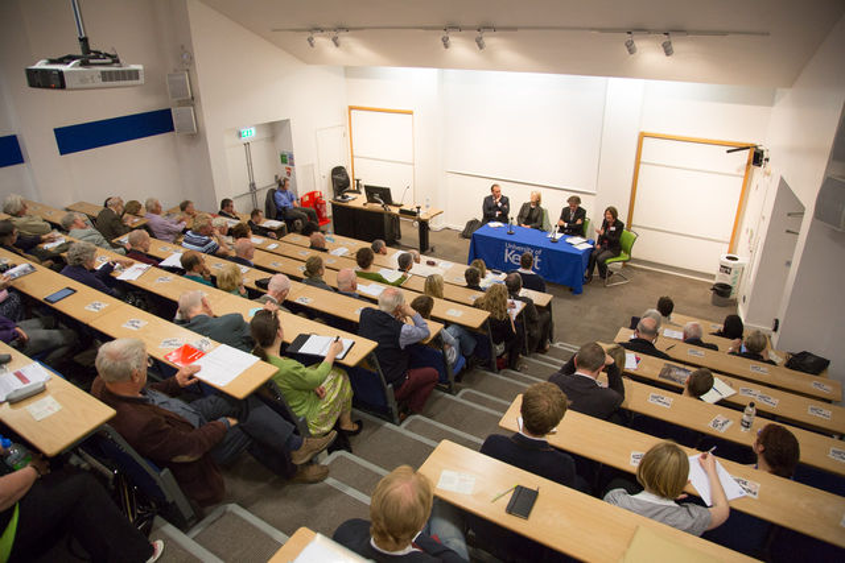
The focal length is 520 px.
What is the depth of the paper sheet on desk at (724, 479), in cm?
287.1
